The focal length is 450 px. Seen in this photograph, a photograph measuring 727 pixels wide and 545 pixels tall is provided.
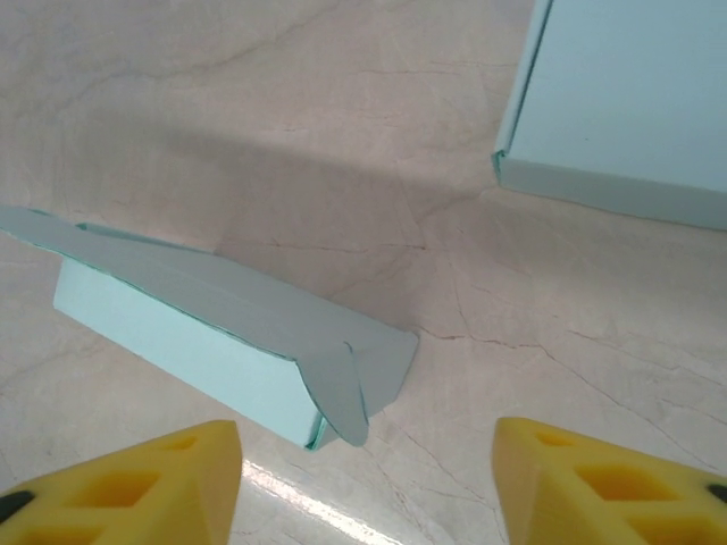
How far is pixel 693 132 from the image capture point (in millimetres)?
188

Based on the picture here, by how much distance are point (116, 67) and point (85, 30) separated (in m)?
0.062

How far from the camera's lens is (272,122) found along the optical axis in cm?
31.1

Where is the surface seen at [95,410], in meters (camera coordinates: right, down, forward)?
(-0.190, 0.099, 0.321)

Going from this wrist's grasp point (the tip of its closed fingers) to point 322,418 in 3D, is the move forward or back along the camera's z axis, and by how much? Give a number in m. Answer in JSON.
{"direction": "forward", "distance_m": 0.066}

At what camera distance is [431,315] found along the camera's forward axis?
25.3 centimetres

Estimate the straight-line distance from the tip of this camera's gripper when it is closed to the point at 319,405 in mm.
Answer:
35

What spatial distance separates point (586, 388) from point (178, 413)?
24.9cm

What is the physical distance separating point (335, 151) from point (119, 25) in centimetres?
24.9

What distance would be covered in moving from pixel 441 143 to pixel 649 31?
11.1 centimetres

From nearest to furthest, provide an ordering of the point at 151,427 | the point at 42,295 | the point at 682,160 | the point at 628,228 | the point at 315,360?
the point at 315,360
the point at 682,160
the point at 628,228
the point at 151,427
the point at 42,295

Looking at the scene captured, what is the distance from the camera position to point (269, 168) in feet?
1.001

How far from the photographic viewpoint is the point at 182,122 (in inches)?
13.32

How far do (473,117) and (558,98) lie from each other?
62 mm

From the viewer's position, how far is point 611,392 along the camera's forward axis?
218mm

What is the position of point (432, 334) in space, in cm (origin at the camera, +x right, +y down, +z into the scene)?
(4.2, 3.4, 25.1)

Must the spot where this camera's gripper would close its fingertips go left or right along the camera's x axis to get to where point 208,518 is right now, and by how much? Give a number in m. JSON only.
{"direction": "left", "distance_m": 0.027}

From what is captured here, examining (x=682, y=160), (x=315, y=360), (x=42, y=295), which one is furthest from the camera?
(x=42, y=295)

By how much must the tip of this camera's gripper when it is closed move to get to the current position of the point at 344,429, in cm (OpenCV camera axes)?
(-0.6, 1.1, 4.0)

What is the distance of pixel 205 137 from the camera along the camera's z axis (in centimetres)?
32.8

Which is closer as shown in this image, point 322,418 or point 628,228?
point 322,418

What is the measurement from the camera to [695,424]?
8.08 inches

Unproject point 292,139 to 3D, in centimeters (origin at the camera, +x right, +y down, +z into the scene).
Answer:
(-4.5, -9.2, 30.3)

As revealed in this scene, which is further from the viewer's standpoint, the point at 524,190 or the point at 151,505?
the point at 524,190

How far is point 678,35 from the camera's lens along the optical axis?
0.195m

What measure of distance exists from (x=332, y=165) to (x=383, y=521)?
0.214 metres
